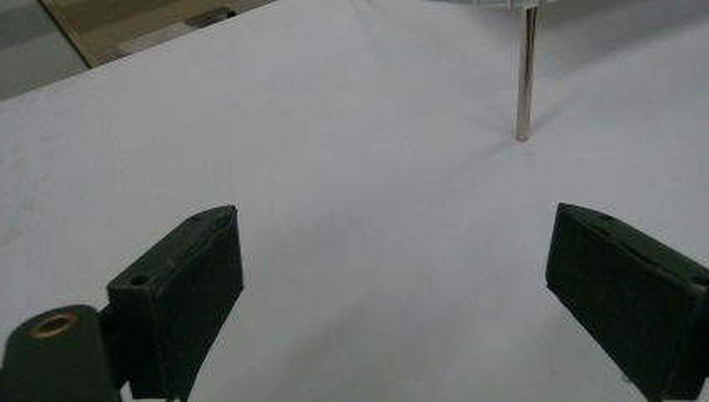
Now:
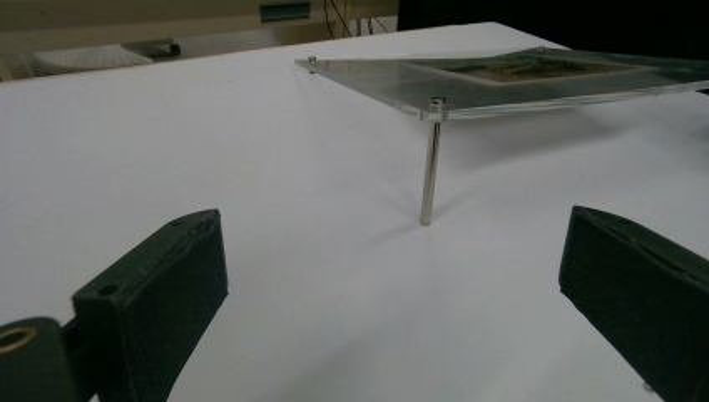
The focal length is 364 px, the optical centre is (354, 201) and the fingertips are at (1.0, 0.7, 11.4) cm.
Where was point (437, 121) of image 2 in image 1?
[531, 6]
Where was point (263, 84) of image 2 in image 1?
[321, 20]
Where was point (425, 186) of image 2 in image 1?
[520, 95]
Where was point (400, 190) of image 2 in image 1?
[489, 106]
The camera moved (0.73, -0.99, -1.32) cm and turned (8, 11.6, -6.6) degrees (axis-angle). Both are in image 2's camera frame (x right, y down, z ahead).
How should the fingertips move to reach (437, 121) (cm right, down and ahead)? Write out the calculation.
Same point in image 1: (531, 6)
Lens distortion: small
With the camera's turn undone = (531, 6) rotated by (-8, -11.6, 6.6) degrees = (455, 93)
Disparity in y = 93 − 121 = -28 px
Pixels from centre = 93 − 201 = -108 px
Depth = (focal length × move down − pixels from centre × move ahead) / disparity = (364 × (-0.99) − (-108) × (-1.32)) / (-28) = (-360.36 − 142.56) / (-28) = -502.92 / (-28) = 18.0 cm
Right of the camera = (x − centre x) × depth / focal length = (437 − 354) × 18.0 / 364 = 4.1 cm
Down from the camera = (y − centre y) × depth / focal length = (121 − 201) × 18.0 / 364 = -4.0 cm
Offset = (right, down, depth) − fingertips = (4.1, -4.0, 18.0) − (1.0, 0.7, 11.4) = (3.1, -4.7, 6.6) cm
Would the fingertips close on that exact spot? no
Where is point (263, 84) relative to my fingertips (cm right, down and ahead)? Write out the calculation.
Same point in image 1: (321, 20)
Lens distortion: small
With the camera's turn undone = (321, 20) rotated by (-8, -11.6, 6.6) degrees = (267, 68)
Disparity in y = 68 − 84 = -16 px
Pixels from centre = 68 − 201 = -133 px
Depth = (focal length × move down − pixels from centre × move ahead) / disparity = (364 × (-0.99) − (-133) × (-1.32)) / (-16) = (-360.36 − 175.56) / (-16) = -535.92 / (-16) = 33.5 cm
Right of the camera = (x − centre x) × depth / focal length = (263 − 354) × 33.5 / 364 = -8.4 cm
Down from the camera = (y − centre y) × depth / focal length = (84 − 201) × 33.5 / 364 = -10.8 cm
Offset = (right, down, depth) − fingertips = (-8.4, -10.8, 33.5) − (1.0, 0.7, 11.4) = (-9.4, -11.5, 22.1) cm
Would the fingertips close on that exact spot? no
